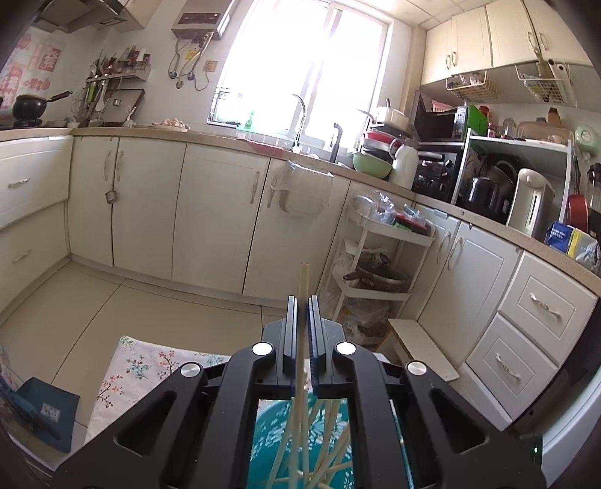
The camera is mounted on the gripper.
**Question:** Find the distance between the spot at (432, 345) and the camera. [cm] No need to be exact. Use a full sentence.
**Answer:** Along the camera's viewing axis, the spot at (432, 345) is 74 cm out.

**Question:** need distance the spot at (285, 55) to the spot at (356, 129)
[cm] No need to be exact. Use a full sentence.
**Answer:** The distance from the spot at (285, 55) to the spot at (356, 129) is 75 cm.

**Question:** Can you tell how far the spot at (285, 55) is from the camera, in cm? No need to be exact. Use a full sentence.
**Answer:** The spot at (285, 55) has a depth from the camera of 122 cm.

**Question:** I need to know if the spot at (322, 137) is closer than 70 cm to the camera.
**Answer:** Nope

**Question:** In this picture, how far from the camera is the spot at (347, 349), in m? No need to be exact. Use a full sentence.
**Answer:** In camera coordinates, the spot at (347, 349) has a depth of 0.08 m.

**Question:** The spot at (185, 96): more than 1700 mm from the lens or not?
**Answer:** Nope

